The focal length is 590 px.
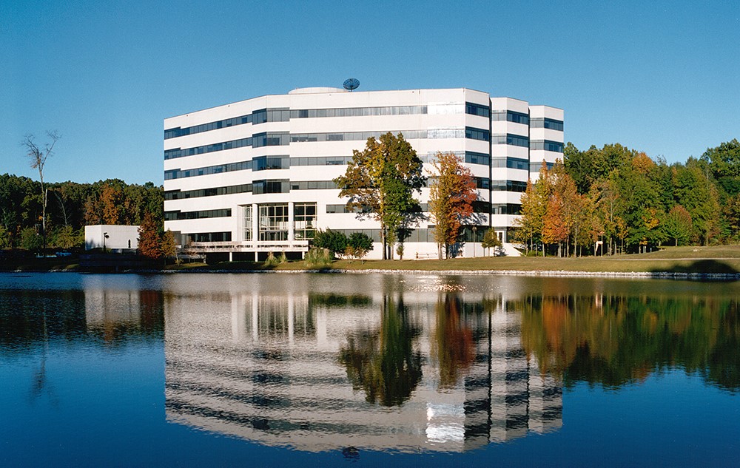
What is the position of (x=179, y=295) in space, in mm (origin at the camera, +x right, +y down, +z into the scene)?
(-12535, 4040, 39125)

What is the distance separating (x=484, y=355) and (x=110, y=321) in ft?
55.0

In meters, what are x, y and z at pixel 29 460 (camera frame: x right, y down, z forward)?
(-5.49, 3.65, 9.59)

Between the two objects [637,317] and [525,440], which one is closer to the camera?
[525,440]

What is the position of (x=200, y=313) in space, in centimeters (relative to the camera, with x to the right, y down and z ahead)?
(-817, 381, 2861)

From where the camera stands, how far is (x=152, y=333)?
22422 millimetres

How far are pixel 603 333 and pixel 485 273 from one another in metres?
43.7

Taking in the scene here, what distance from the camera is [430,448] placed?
10062mm

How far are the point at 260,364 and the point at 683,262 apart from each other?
57835mm

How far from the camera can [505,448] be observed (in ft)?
33.2

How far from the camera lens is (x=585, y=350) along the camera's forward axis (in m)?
18.4

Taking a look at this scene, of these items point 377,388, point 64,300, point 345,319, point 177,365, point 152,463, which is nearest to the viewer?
point 152,463

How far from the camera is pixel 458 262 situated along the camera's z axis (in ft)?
246

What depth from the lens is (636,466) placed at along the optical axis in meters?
9.35

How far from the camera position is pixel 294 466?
9.32 meters

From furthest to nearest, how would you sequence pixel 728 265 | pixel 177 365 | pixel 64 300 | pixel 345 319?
pixel 728 265 > pixel 64 300 > pixel 345 319 > pixel 177 365

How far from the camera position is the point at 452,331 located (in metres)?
22.0

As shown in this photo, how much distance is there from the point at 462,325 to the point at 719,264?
1902 inches

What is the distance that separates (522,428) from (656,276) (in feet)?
173

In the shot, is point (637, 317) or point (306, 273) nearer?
point (637, 317)

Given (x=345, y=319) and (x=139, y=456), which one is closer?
(x=139, y=456)

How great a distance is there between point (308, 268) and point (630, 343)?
187 ft

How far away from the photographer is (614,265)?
208ft
